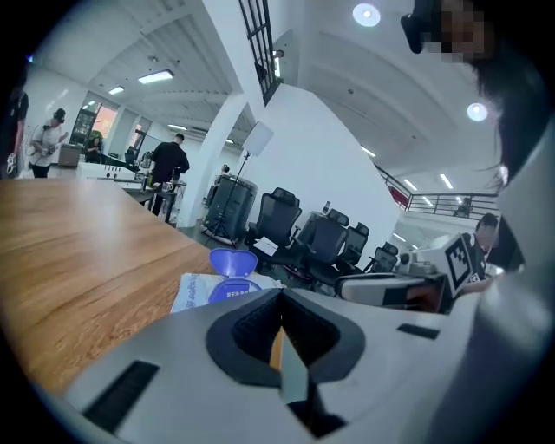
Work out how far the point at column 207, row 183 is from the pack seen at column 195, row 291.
2.20 m
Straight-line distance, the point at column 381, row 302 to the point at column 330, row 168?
2.87 m
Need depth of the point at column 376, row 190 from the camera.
2.58 m
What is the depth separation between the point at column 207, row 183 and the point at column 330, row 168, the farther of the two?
0.56 m
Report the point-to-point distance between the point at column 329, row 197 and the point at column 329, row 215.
0.95 m
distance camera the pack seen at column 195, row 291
0.19 m
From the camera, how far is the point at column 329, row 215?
1.82 m
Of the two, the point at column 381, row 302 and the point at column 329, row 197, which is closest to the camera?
the point at column 381, row 302
